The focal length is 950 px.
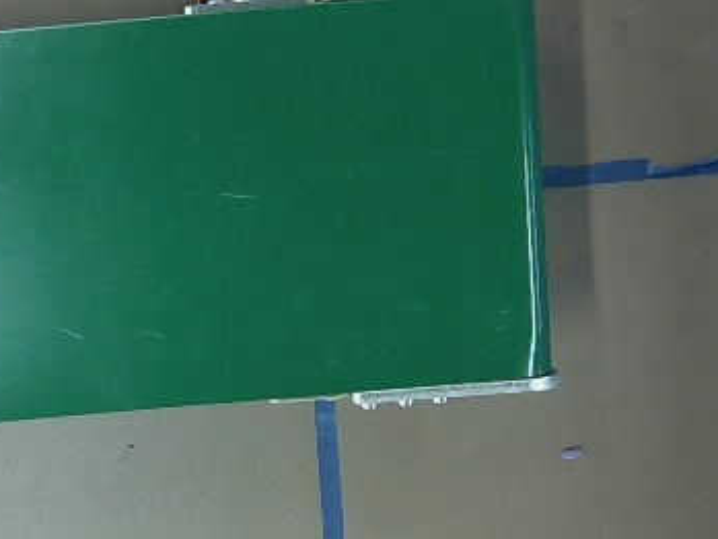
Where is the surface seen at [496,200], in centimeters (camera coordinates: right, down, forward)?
(5.2, -2.6, 36.7)

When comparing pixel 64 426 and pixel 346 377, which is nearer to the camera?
pixel 346 377

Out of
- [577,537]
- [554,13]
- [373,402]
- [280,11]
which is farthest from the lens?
[577,537]

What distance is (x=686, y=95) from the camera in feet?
1.435

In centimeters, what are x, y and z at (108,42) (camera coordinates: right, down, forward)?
(-9.3, -8.4, 34.6)

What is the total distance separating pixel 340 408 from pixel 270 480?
0.048 metres

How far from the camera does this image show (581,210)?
0.442m

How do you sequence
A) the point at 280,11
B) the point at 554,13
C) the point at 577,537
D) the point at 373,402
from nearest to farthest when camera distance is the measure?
1. the point at 280,11
2. the point at 373,402
3. the point at 554,13
4. the point at 577,537

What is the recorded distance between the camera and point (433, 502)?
0.457 metres

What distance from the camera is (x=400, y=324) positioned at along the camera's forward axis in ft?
1.210

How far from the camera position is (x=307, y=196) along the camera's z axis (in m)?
0.360

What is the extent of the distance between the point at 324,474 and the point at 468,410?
74 mm

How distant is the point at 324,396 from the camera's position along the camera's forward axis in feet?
1.212

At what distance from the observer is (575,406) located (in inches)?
17.91

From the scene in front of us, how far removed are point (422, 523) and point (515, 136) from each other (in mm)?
198

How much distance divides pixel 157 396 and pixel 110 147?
97 millimetres

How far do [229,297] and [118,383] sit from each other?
0.180 feet

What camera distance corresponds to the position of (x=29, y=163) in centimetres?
35.1

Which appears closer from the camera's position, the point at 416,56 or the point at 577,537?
the point at 416,56

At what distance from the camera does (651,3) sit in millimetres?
431

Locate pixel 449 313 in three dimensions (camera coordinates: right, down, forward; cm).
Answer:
(3.5, 1.7, 37.0)

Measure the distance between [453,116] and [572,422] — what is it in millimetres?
174

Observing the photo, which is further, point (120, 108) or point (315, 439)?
point (315, 439)
